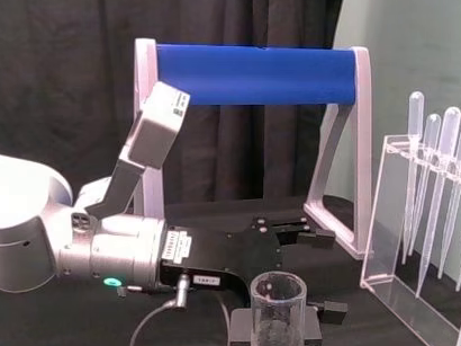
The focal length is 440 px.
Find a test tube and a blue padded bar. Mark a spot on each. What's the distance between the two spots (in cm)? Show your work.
Test tube: at (277, 291), depth ≈ 14.7 cm
Blue padded bar: at (218, 74), depth ≈ 51.9 cm
Gap in the image plane ≈ 15.4 cm
Depth gap = 51.9 - 14.7 = 37.2 cm
Straight-line distance = sqrt(gap in the image plane^2 + depth gap^2) = sqrt(15.4^2 + 37.2^2) = 40.3 cm
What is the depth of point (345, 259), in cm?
60.0
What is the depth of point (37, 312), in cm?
47.1
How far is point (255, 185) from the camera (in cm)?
106.7
